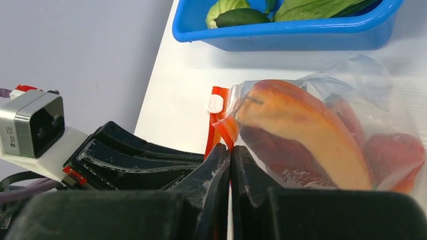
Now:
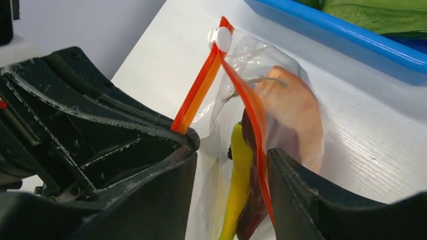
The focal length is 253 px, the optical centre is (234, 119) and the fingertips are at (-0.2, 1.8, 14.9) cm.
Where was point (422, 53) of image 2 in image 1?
[358, 16]
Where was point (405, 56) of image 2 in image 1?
[344, 24]
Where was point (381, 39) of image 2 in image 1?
[323, 21]
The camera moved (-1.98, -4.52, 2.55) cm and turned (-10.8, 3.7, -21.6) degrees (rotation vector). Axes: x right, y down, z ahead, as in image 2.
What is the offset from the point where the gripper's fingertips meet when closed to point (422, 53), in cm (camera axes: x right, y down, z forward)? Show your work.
In image 1: (358, 16)
Lens distortion: small
With the camera's turn undone = (358, 16) rotated by (10.8, -3.7, 21.6) degrees = (387, 16)
Shift in y = 16 - 53 = -37 px
Pixels from centre = 16 - 119 = -103 px
Depth = (focal length * move down - pixels from centre * move ahead) / shift = (253 * (-4.52) - (-103) * 2.55) / (-37) = (-1143.56 - (-262.65)) / (-37) = -880.91 / (-37) = 23.8 cm
Right of the camera: about 18.0 cm
Down from the camera: about -6.2 cm
Offset = (right, down, depth) - fingertips = (18.0, -6.2, 23.8) - (-0.2, 1.8, 14.9) = (18.2, -8.0, 8.9) cm
Between the fingers? no
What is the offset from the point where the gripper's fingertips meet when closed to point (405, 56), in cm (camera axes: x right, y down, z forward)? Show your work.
In image 1: (344, 24)
Lens distortion: small
With the camera's turn undone = (344, 24) rotated by (10.8, -3.7, 21.6) degrees = (370, 18)
Shift in y = 18 - 56 = -38 px
Pixels from centre = 18 - 119 = -101 px
Depth = (focal length * move down - pixels from centre * move ahead) / shift = (253 * (-4.52) - (-101) * 2.55) / (-38) = (-1143.56 - (-257.55)) / (-38) = -886.01 / (-38) = 23.3 cm
Right of the camera: about 16.0 cm
Down from the camera: about -5.9 cm
Offset = (right, down, depth) - fingertips = (16.0, -5.9, 23.3) - (-0.2, 1.8, 14.9) = (16.2, -7.7, 8.4) cm
Between the fingers? no
